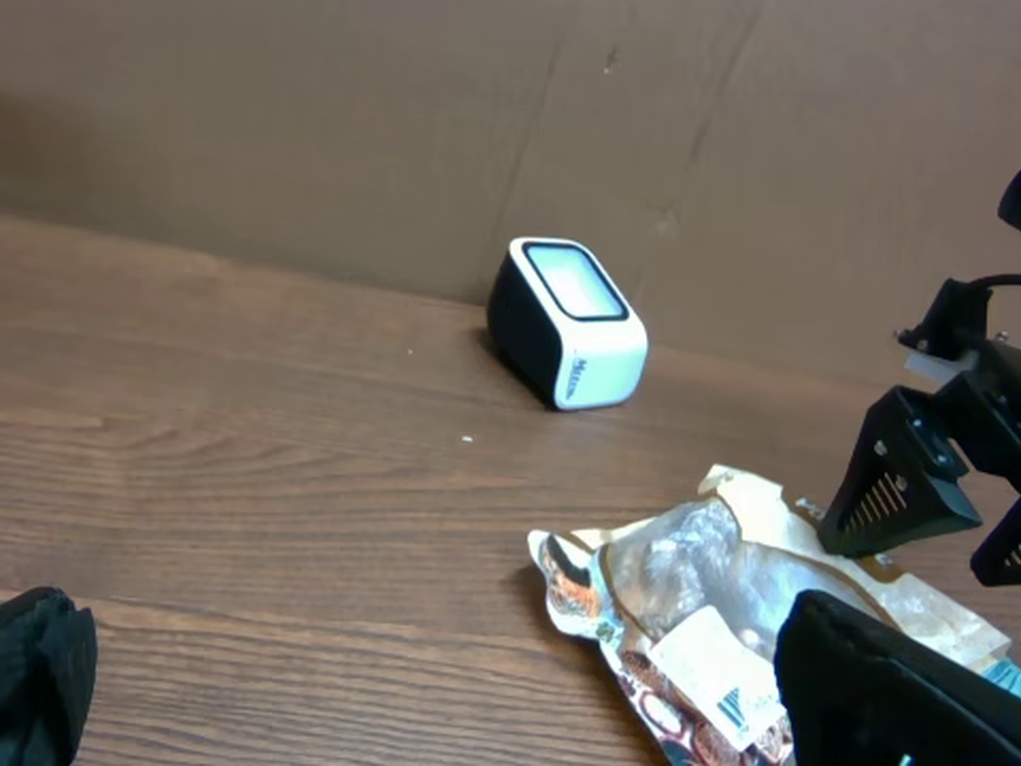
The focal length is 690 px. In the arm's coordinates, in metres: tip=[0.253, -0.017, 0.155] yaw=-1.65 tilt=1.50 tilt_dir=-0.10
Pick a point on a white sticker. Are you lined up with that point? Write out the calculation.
White sticker: pixel (709, 662)
Where the gripper would land if lowered straight down: below the picture
Gap right in the picture: about 0.165 m
Gap up in the picture: about 0.126 m
Picture right, in the arm's axes = (cos(yaw), sin(yaw)) = (cos(-1.65), sin(-1.65)) = (-0.079, -0.997)
Picture up, in the arm's axes = (-sin(yaw), cos(yaw)) = (0.997, -0.079)
Move = gap right * picture right + gap up * picture up = 0.165 * (-0.079, -0.997) + 0.126 * (0.997, -0.079) = (0.113, -0.174) m
Goal = tip + move = (0.253, -0.017) + (0.113, -0.174) = (0.366, -0.191) m
Length of the move = sqrt(0.113^2 + (-0.174)^2) = 0.207 m
Lined up (within 0.02 m)? 0.207 >= 0.02, so no
